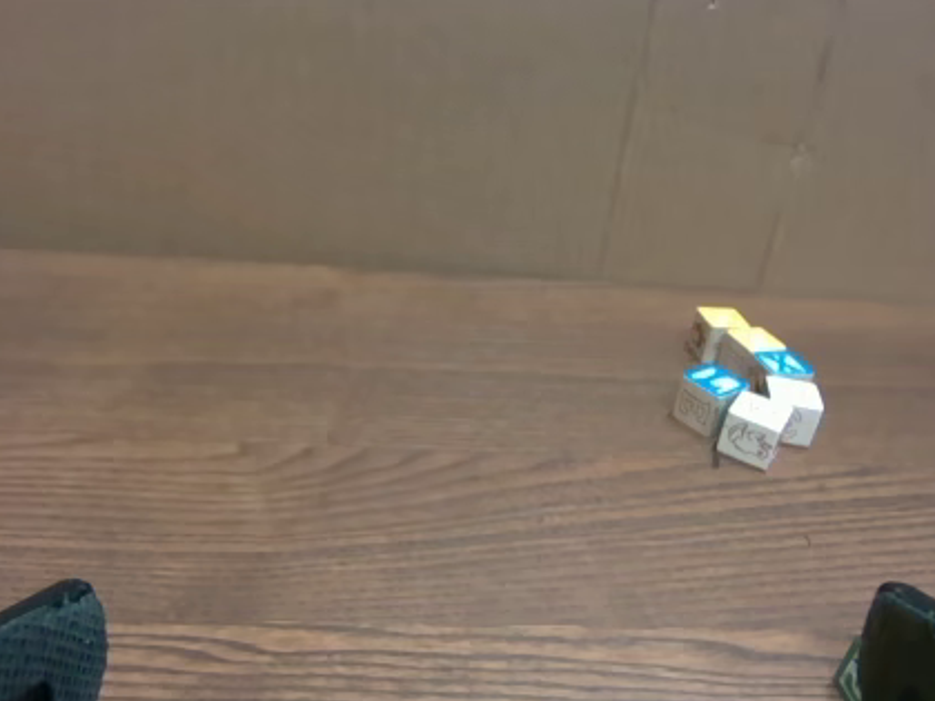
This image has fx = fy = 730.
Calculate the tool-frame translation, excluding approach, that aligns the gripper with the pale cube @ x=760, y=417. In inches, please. To line the gripper up with the pale cube @ x=760, y=417 in its own frame, it should move 6 inches right and 5 inches down.
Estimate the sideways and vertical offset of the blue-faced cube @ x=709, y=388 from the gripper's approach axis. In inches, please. The gripper should go 5 inches right and 5 inches down.
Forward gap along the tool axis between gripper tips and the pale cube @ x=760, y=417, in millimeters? The pale cube @ x=760, y=417: 280 millimeters.
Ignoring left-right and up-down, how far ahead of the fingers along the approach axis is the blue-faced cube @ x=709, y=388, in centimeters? Still 31 centimeters.
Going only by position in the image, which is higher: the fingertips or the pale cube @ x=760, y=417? In the image, the pale cube @ x=760, y=417 appears higher than the fingertips.
